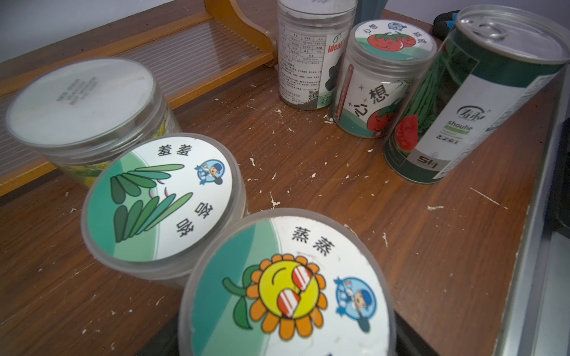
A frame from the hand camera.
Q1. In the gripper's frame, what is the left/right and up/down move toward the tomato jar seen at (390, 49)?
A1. Aligning the claw with the tomato jar seen at (390, 49) in gripper coordinates takes 0.100 m right and 0.116 m up.

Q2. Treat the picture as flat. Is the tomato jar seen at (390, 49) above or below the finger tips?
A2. In the picture, the tomato jar seen at (390, 49) is above the finger tips.

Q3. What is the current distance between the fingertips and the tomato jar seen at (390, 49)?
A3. The fingertips are 0.223 m from the tomato jar seen at (390, 49).

